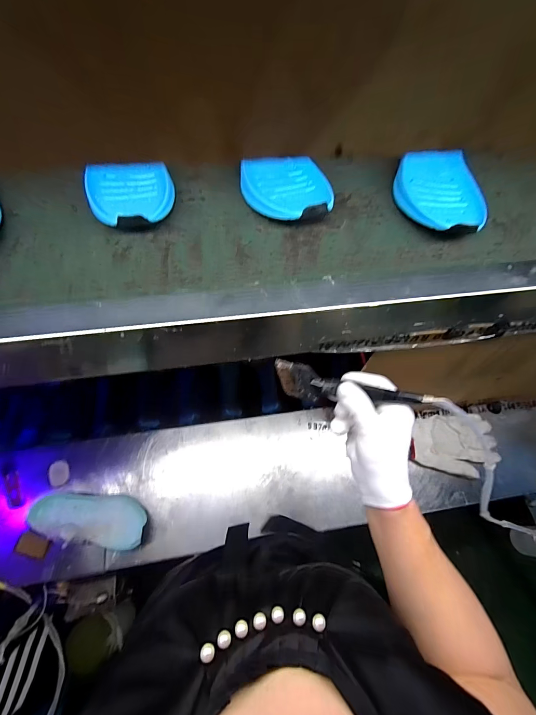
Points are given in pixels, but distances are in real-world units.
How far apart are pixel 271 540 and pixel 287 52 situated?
89.4cm

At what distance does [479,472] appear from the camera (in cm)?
64.6

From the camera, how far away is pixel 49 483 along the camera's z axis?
0.598 m

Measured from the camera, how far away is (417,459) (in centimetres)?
65.6

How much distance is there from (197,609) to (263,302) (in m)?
0.276

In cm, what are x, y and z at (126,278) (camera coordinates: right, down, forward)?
(-15.0, -8.4, 33.4)

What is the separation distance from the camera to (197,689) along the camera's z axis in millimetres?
203

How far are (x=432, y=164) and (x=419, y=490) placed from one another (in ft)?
1.895

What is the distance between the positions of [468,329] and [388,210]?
7.32 inches

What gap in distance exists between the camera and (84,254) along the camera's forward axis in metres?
0.343

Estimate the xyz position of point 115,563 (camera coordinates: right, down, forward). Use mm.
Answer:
(-273, 367, 562)

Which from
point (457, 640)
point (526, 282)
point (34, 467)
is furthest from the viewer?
point (34, 467)

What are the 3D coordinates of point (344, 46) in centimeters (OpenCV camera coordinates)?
(15.0, -61.5, 62.2)

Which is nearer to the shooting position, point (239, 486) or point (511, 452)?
point (239, 486)

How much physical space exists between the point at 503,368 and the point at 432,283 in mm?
334

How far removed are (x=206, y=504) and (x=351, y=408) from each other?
17.22 inches

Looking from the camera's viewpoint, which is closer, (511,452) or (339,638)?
(339,638)

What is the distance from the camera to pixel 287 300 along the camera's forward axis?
1.059 feet

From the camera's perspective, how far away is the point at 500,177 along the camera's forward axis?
0.434 metres

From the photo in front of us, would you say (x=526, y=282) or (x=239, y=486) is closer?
(x=526, y=282)

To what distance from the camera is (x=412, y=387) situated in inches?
26.60

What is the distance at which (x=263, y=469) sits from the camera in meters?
0.638

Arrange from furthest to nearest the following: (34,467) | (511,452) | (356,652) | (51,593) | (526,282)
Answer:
1. (511,452)
2. (34,467)
3. (51,593)
4. (526,282)
5. (356,652)
